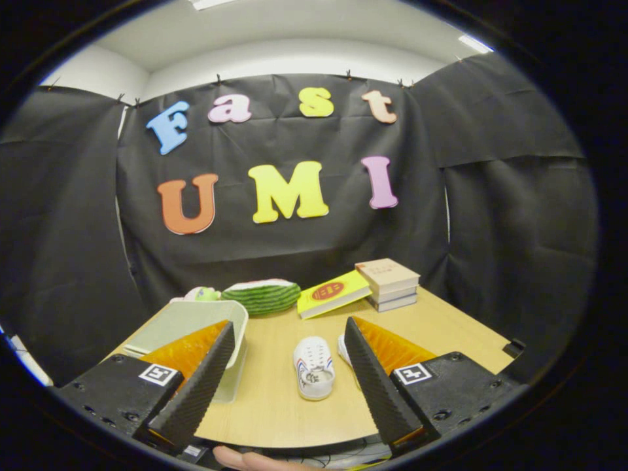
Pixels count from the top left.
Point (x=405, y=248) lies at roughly 1.081 meters from the camera.
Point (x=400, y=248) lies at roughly 1.080 meters from the camera.
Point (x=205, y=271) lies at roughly 0.914 meters from the camera.
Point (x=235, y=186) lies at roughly 0.910 meters from the camera.
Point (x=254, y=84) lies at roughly 0.847 meters from the camera.
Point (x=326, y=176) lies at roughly 0.979 meters from the camera.
